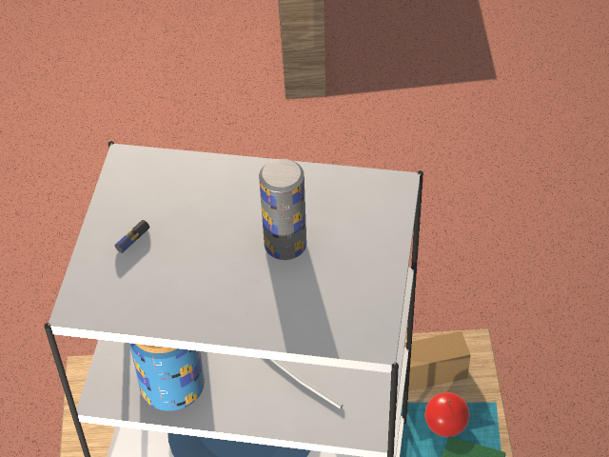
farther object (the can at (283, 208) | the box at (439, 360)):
the box
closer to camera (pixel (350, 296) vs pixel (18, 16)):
pixel (350, 296)
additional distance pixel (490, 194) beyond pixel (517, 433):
0.49 m
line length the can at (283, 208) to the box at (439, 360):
0.72 m
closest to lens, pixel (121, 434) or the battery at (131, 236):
the battery at (131, 236)
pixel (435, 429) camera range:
2.08 m
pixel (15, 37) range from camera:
3.99 m
